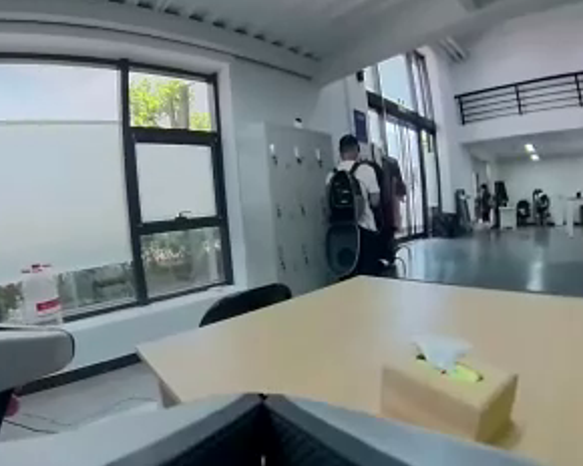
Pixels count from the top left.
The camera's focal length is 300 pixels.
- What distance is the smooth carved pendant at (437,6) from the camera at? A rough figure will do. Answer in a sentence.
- This image doesn't seem to have a smooth carved pendant in it.
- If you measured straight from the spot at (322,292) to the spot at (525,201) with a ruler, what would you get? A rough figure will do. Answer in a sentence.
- I get 5.0 metres.
